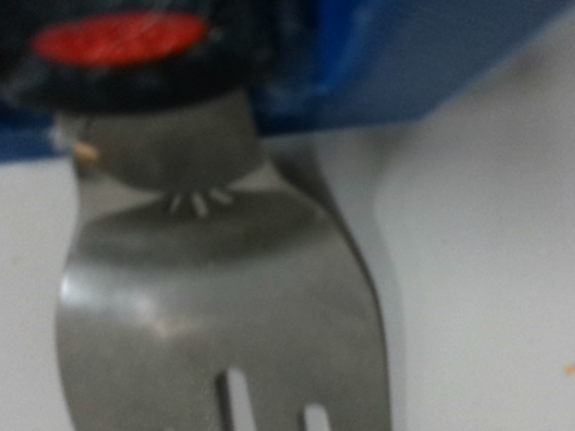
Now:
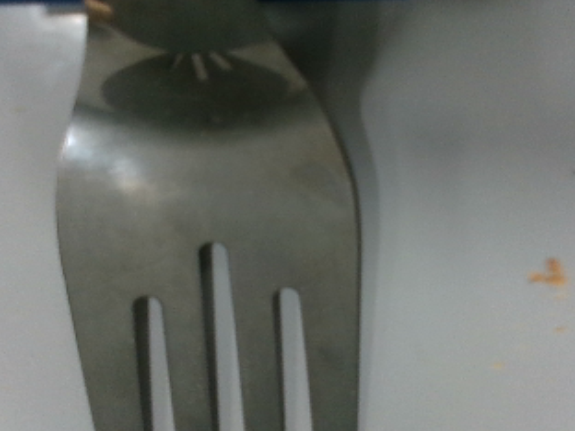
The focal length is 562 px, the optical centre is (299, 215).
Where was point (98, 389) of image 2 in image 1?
out of view
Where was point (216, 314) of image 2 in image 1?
out of view
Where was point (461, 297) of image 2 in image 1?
[497, 398]
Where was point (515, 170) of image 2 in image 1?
[542, 267]
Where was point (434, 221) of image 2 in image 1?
[462, 326]
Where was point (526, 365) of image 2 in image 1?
out of view
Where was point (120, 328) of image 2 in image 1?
out of view
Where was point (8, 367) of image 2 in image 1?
out of view
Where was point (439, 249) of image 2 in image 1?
[470, 353]
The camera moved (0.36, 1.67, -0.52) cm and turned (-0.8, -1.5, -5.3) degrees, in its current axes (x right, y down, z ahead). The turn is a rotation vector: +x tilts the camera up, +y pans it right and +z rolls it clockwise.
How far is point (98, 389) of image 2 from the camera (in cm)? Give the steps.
Match in image 1: out of view, so can't triangulate
Depth ≈ 8.7 cm
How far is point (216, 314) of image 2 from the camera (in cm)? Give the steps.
Match in image 1: out of view, so can't triangulate
Depth ≈ 8.4 cm
